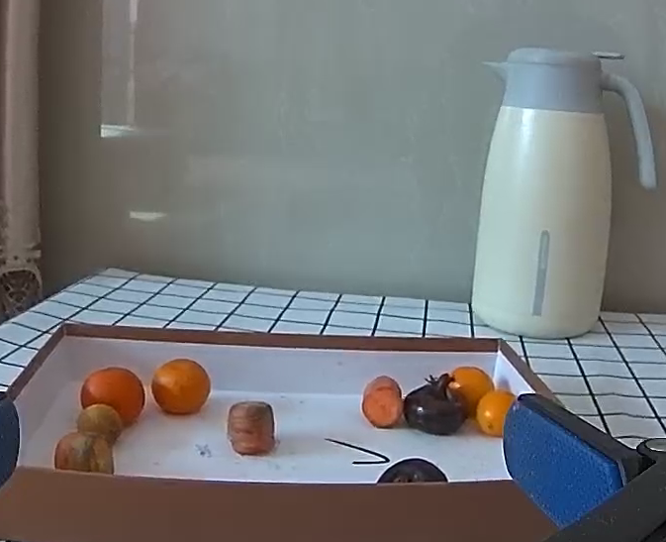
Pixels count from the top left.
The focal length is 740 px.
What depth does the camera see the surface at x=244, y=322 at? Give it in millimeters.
Around 707 millimeters
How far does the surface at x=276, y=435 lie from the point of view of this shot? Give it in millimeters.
Around 474 millimeters
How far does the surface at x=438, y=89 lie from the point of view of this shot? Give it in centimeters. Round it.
Around 79 centimeters
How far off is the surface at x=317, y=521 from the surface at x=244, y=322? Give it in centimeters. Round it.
Around 38 centimeters
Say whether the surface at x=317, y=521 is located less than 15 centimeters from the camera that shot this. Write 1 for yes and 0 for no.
0
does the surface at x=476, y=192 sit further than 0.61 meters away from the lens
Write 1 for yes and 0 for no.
1
